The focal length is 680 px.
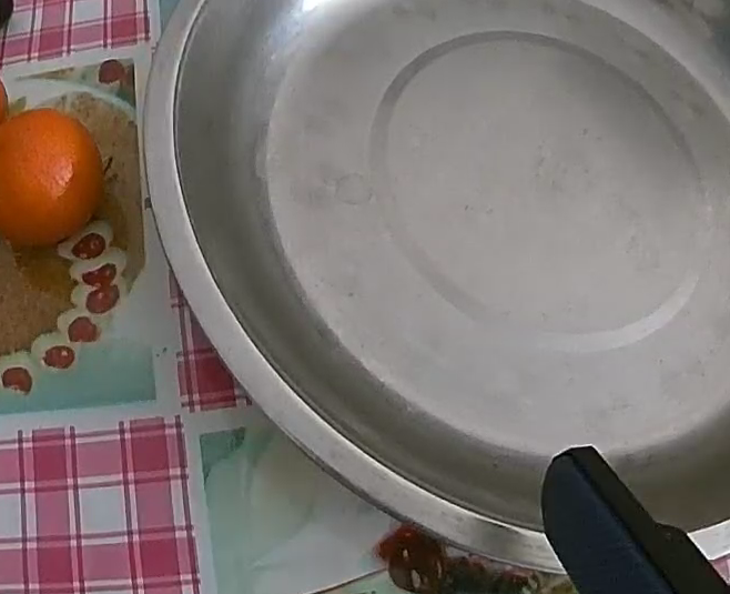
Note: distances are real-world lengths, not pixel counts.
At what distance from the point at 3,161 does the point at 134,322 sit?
55 mm

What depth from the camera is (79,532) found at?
0.487 feet

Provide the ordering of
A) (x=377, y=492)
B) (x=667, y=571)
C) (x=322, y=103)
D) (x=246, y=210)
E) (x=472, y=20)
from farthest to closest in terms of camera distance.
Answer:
(x=472, y=20)
(x=322, y=103)
(x=246, y=210)
(x=377, y=492)
(x=667, y=571)

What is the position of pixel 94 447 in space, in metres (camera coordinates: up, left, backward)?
(-0.039, 0.066, -0.158)

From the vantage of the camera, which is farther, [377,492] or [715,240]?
[715,240]

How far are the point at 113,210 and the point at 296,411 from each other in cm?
9.0

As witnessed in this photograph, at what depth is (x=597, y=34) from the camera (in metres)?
0.230

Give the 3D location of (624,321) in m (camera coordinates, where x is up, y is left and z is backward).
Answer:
(-0.008, -0.076, -0.188)

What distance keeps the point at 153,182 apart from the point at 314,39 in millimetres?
89

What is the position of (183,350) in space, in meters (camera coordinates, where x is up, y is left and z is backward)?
(-0.014, 0.046, -0.171)

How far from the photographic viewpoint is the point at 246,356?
0.451 feet

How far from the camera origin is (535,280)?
0.622 feet

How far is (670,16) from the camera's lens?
229 mm

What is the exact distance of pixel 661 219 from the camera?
204mm

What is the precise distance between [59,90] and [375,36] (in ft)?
0.350

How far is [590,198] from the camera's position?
7.99 inches

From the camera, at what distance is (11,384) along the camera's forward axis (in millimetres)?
160

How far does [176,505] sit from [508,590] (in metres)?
0.084

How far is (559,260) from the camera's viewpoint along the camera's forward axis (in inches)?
7.61

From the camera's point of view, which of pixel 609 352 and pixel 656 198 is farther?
pixel 656 198

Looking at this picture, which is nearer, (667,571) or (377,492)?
(667,571)

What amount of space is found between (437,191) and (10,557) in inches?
6.04

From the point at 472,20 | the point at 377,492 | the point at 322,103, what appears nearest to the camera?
the point at 377,492
